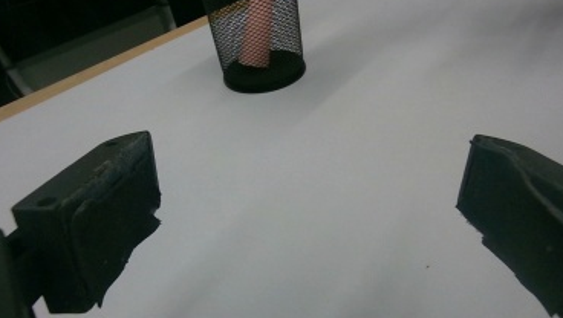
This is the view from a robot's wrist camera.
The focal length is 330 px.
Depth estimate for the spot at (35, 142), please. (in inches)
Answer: 11.8 in
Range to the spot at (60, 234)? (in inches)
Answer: 2.4 in
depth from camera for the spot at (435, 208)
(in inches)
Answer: 7.1 in
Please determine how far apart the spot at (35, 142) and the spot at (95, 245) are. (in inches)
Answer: 11.6 in
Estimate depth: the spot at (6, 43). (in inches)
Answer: 51.7 in
